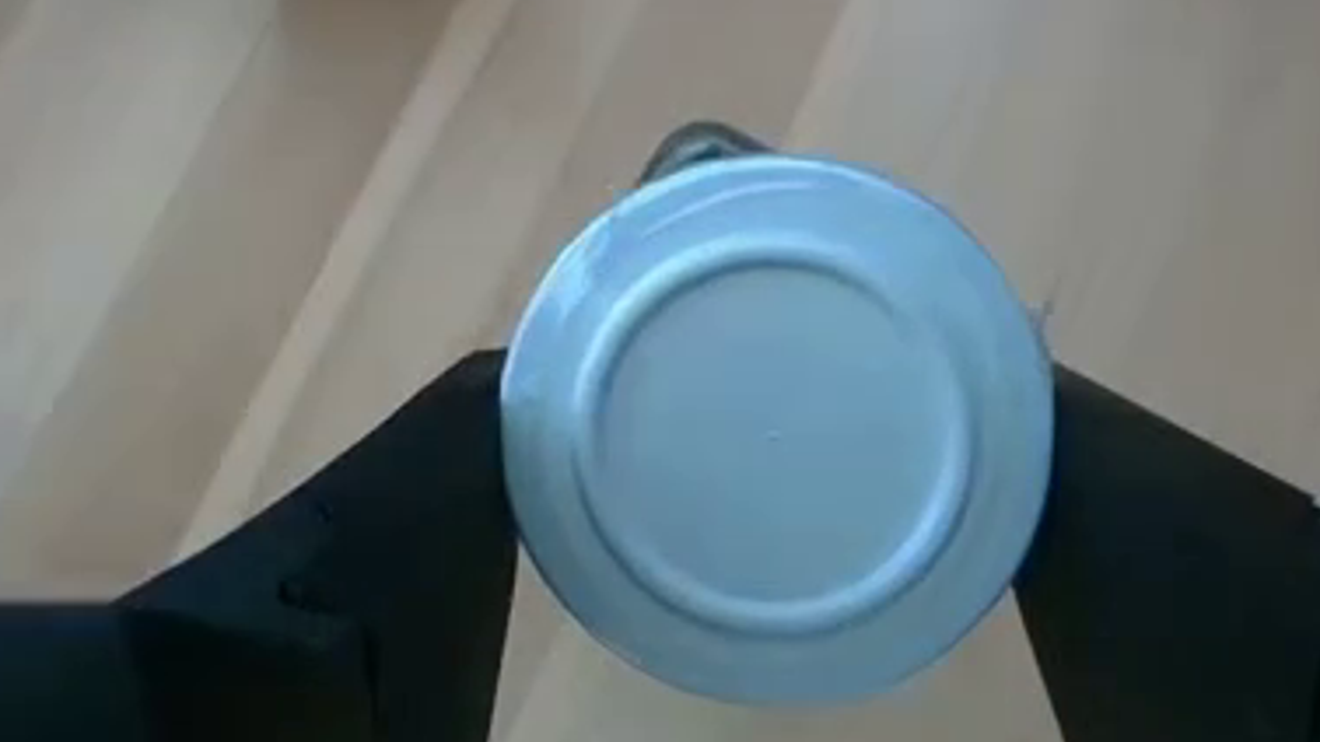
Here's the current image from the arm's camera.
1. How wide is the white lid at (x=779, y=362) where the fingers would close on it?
Approximately 4.3 cm.
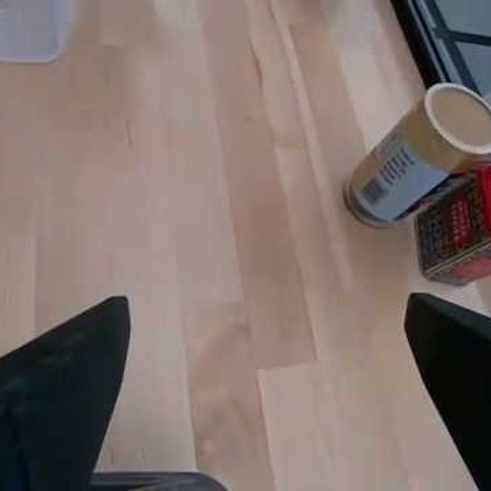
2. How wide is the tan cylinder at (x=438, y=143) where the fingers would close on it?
Approximately 4.9 cm.
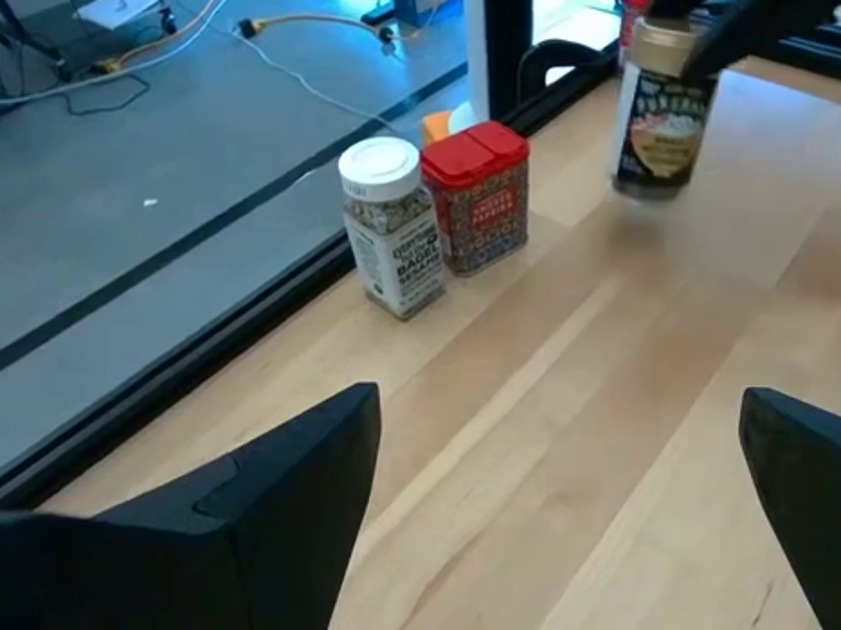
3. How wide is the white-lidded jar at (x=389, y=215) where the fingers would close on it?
Approximately 5.2 cm.
